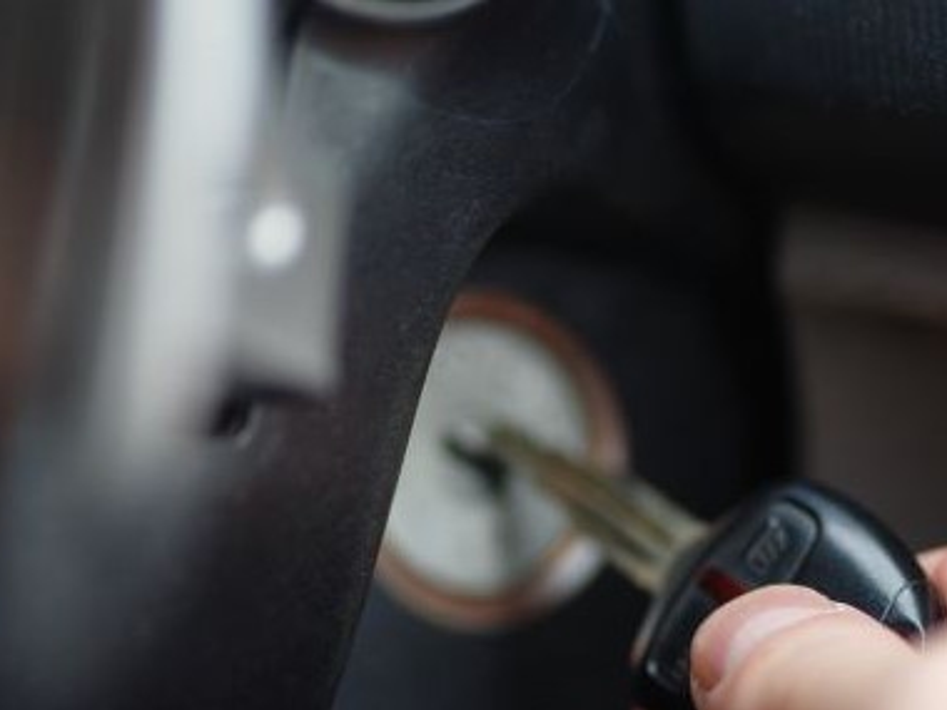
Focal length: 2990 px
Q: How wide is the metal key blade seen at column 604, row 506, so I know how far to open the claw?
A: about 9 millimeters
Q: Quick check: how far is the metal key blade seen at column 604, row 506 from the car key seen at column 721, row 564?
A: about 46 millimeters
